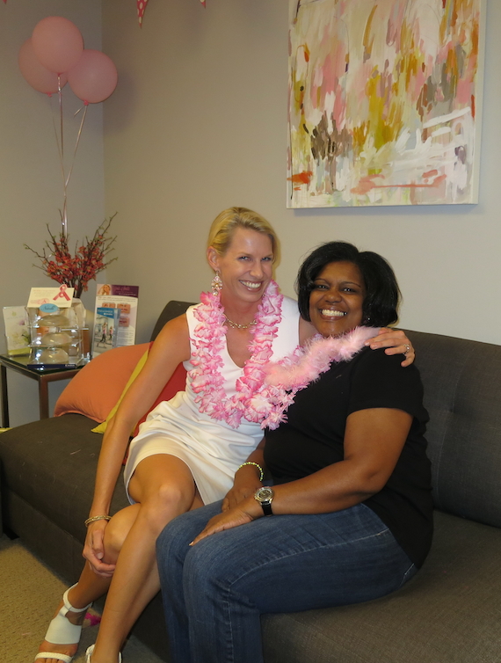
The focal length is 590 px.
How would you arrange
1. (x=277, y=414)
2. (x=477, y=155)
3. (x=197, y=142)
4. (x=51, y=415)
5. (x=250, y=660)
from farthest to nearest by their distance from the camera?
1. (x=51, y=415)
2. (x=197, y=142)
3. (x=477, y=155)
4. (x=277, y=414)
5. (x=250, y=660)

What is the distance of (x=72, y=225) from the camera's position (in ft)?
12.3

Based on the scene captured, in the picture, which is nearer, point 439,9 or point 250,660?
point 250,660

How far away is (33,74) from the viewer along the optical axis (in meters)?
3.16

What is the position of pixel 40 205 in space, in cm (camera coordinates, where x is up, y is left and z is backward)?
(76, 127, -358)

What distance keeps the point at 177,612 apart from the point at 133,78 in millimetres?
3035

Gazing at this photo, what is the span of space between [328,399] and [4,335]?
2.65 meters

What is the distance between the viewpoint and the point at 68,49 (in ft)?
9.84

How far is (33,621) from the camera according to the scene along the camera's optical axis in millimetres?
1952

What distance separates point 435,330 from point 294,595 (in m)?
1.19

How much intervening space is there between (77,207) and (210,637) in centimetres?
306

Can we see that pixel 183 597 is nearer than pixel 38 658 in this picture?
Yes

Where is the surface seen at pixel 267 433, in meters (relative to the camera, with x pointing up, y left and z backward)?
(-0.28, -0.05, -1.66)

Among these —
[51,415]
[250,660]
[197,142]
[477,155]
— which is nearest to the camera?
[250,660]

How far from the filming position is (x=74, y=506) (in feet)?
6.40

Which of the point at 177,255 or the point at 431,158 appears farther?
the point at 177,255

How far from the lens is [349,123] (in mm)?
2254

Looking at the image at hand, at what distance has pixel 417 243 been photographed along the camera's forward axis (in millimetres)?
2152

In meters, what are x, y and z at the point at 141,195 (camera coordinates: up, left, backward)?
(0.81, 0.65, -3.53)

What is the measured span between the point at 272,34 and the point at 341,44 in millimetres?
472

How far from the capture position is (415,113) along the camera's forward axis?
204cm

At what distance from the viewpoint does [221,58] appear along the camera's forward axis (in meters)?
2.89

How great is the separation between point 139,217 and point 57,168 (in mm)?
604
